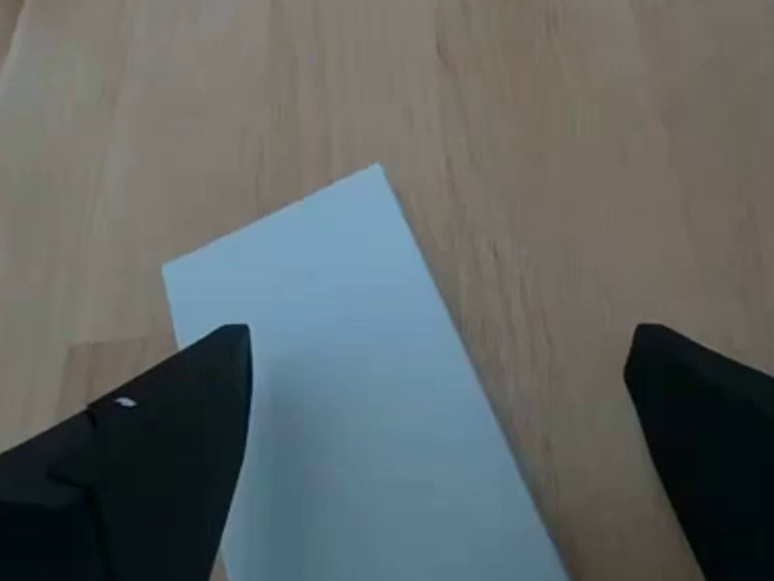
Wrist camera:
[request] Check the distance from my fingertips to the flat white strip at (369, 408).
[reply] Approx. 0.017 meters.
